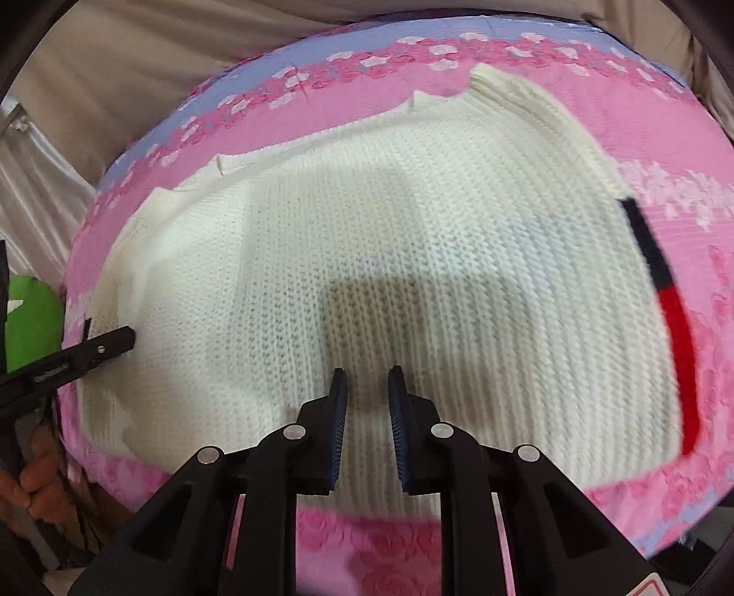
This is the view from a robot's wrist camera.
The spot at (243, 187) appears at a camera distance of 8 in.
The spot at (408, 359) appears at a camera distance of 5 in.
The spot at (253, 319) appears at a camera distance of 6 in.
